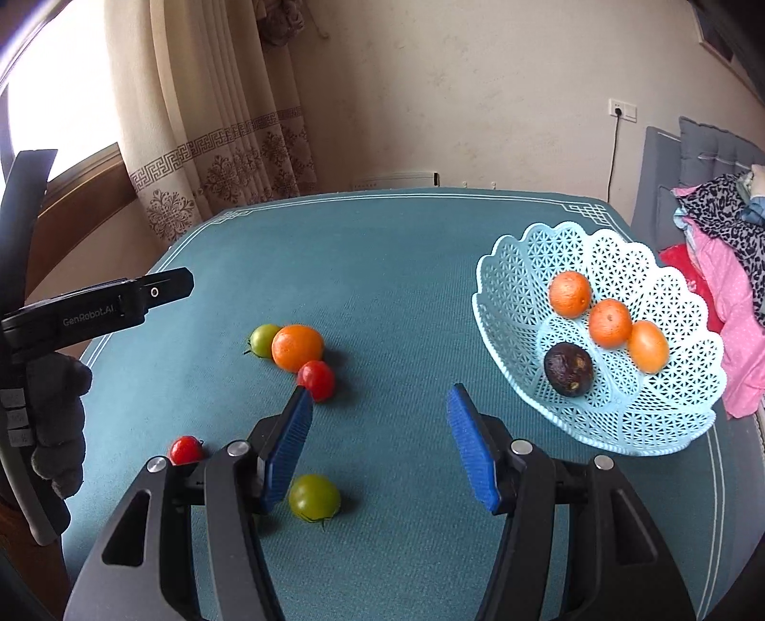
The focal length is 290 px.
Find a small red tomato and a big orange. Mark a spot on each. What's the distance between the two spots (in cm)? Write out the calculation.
Small red tomato: at (314, 374), depth ≈ 19.2 cm
Big orange: at (296, 346), depth ≈ 21.0 cm
Gap in the image plane ≈ 2.5 cm
Depth gap = 21.0 - 19.2 = 1.8 cm
Straight-line distance = √(gap in the image plane² + depth gap²) = √(2.5² + 1.8²) = 3.1 cm
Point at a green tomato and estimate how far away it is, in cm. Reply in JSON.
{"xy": [314, 497], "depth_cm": 13.4}
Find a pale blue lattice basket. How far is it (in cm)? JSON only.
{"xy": [519, 335], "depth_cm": 20.6}
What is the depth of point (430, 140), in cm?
115.0
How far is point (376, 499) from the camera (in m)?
0.151
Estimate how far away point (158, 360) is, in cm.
25.2
